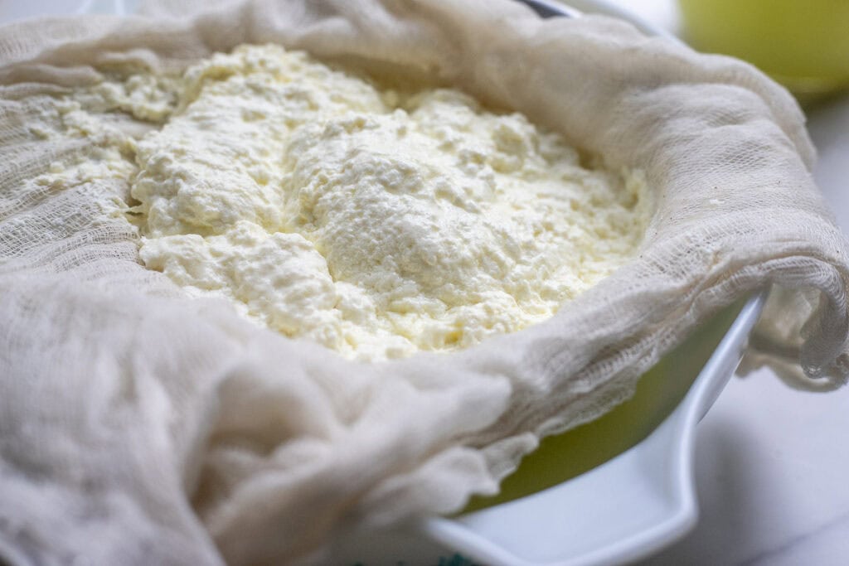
### Sanity check: how long is the ricotta cheese at <365, 202> really? Report lengths in inches. A rough figure will do. Say it as you would aloud.
seven inches

